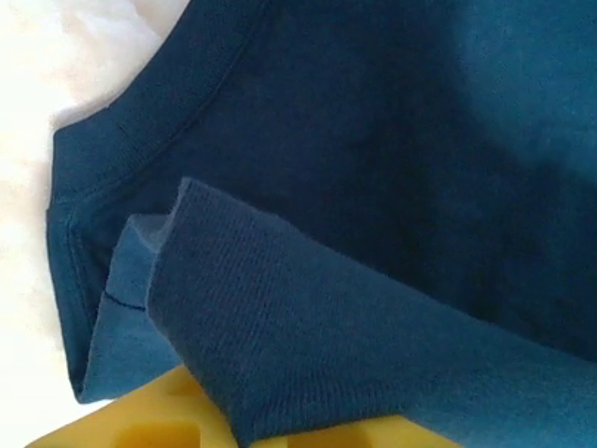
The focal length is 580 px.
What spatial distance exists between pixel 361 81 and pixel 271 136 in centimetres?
4.1

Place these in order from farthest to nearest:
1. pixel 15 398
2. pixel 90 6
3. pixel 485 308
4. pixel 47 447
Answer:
1. pixel 485 308
2. pixel 15 398
3. pixel 90 6
4. pixel 47 447

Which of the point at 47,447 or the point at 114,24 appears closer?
the point at 47,447

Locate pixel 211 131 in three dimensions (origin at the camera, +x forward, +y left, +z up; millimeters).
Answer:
(210, 32, 34)

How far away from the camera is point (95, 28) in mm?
188

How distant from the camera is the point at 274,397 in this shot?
3.08 inches

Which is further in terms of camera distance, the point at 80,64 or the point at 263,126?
the point at 263,126

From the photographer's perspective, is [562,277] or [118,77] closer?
[118,77]

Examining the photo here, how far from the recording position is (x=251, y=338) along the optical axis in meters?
0.086

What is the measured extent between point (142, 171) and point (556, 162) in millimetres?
164

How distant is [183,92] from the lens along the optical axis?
0.202 metres

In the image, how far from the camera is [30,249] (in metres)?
0.198

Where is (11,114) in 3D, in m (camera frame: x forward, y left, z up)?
(0.187, 0.098, 0.037)

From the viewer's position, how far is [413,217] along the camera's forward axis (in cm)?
24.4

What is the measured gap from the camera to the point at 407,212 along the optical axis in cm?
24.3

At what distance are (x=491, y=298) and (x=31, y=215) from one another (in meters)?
0.188

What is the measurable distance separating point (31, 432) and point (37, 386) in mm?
18

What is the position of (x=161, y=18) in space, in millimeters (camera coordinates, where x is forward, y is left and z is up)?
(193, 48, 71)

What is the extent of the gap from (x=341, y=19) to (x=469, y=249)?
0.356 feet

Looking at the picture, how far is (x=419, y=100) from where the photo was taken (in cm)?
22.9

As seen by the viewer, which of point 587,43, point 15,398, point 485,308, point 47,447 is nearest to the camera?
point 47,447

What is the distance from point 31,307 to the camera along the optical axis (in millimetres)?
202
